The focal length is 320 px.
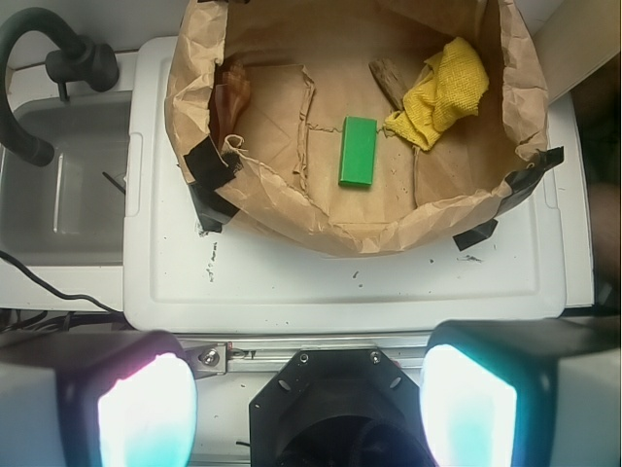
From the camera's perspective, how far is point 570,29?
0.811ft

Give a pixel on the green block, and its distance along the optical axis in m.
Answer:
[358,151], 0.283 m

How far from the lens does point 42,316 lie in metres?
0.30

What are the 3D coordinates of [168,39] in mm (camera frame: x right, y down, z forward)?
(-127, -199, 308)

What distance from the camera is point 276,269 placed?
0.28 meters

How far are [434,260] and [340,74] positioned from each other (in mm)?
195

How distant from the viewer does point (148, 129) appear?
0.30 meters

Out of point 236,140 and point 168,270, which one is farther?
point 168,270

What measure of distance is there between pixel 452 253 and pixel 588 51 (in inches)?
8.23

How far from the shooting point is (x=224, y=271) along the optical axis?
0.936 ft

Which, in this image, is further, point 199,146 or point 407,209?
point 407,209

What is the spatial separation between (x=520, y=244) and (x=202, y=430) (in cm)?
33.3

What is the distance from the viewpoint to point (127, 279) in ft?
0.94

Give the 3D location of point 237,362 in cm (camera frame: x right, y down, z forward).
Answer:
(-5.1, 10.8, 27.8)

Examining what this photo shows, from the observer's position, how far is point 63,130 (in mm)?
356

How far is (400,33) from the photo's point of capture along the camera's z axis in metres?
0.28

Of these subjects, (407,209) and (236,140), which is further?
(407,209)

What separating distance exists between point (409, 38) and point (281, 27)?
0.12 m
